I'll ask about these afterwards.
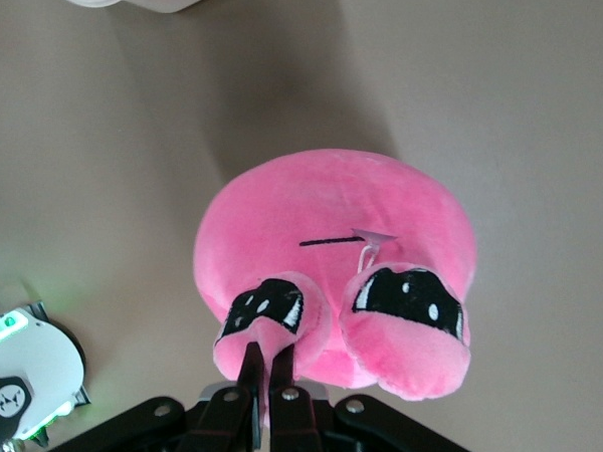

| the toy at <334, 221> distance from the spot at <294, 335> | 7 cm |
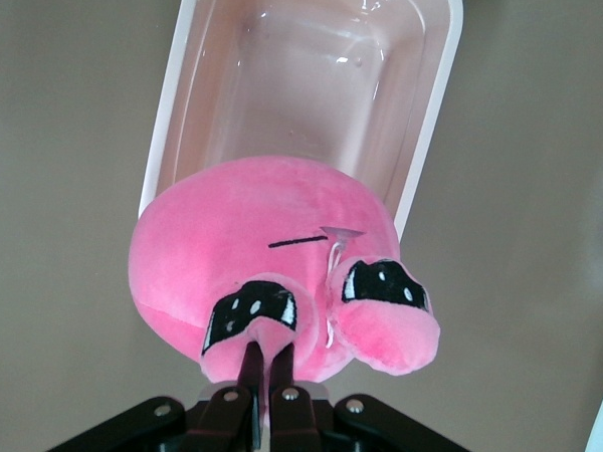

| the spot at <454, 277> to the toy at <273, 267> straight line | 38 cm |
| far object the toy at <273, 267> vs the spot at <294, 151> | the spot at <294, 151> |
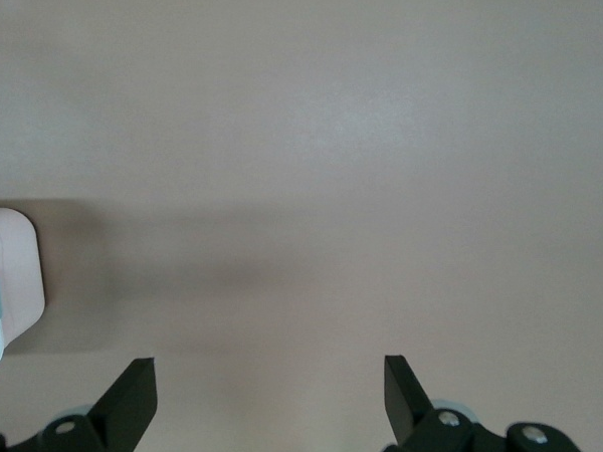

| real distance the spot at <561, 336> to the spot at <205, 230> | 61 cm |
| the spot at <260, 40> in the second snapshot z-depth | 44 cm |
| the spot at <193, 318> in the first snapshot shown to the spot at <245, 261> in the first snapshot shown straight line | 38 cm |
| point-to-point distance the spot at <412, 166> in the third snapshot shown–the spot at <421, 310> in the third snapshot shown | 23 cm |
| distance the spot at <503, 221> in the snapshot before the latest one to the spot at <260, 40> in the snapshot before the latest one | 38 cm |
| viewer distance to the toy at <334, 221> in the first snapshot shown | 21 cm |
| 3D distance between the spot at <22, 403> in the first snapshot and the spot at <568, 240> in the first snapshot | 71 cm |
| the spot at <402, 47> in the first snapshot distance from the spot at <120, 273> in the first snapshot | 47 cm |
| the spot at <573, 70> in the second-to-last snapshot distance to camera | 48 cm |
